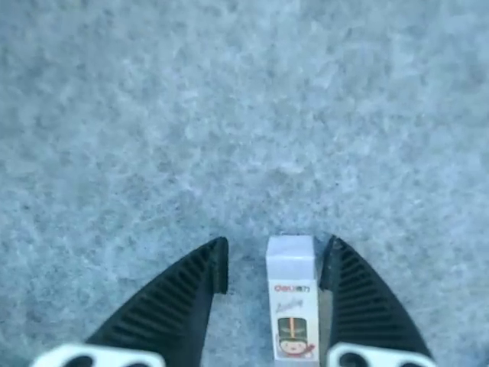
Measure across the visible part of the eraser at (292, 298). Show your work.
True size ~ 1.5 cm
Edges: (269, 300), (317, 296)
Size in the image = sqrt((317 - 269)**2 + (300 - 296)**2) = 48 px
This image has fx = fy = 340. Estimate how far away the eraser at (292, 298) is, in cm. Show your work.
Distance = focal length * true size / size in the image = 340 * 1.5 / 48 = 10.6 cm
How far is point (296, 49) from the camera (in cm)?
10.2
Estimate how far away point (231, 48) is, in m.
0.104
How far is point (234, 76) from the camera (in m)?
0.106
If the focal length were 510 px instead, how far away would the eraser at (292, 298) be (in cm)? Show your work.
Distance = focal length * true size / size in the image = 510 * 1.5 / 48 = 15.9 cm
